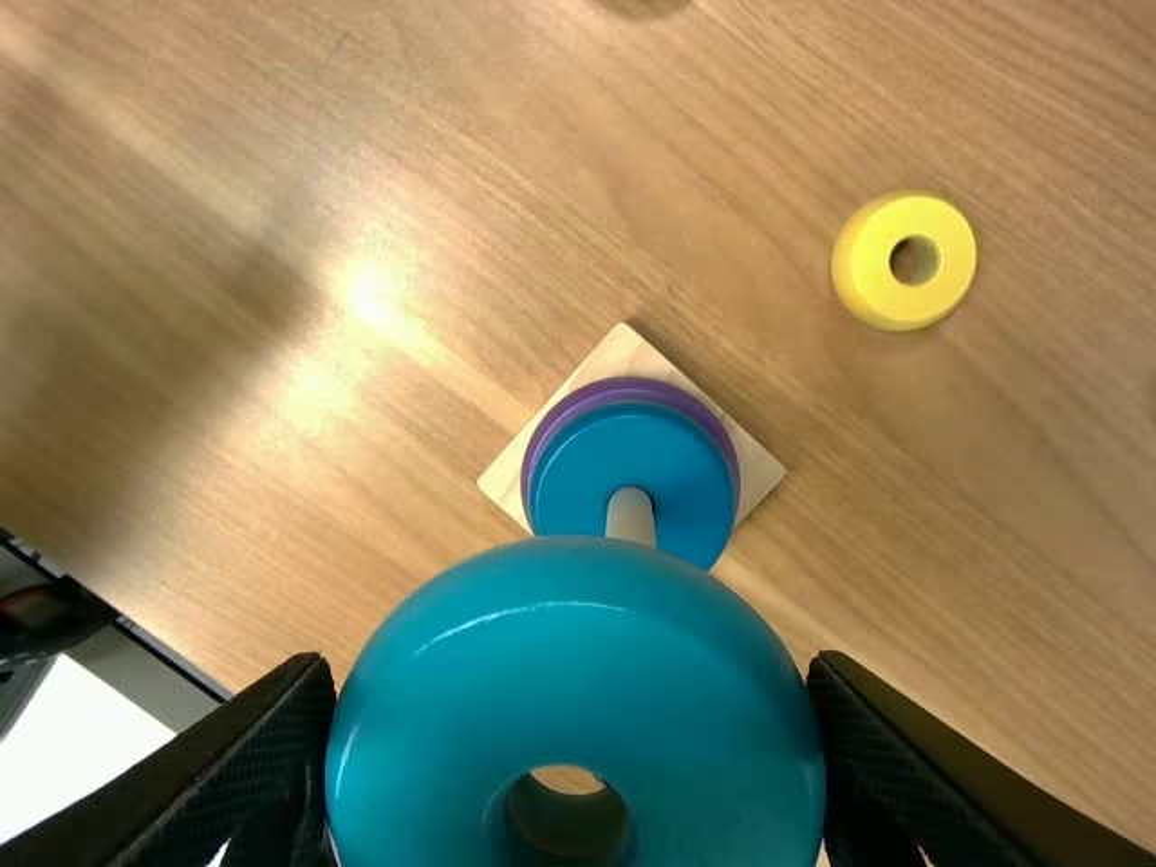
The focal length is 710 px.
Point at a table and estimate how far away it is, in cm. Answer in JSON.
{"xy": [1012, 488], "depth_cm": 27.5}
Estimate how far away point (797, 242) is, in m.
0.263
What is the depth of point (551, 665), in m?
0.078
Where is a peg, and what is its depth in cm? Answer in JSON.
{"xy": [633, 515], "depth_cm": 20.3}
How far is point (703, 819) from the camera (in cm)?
8.1
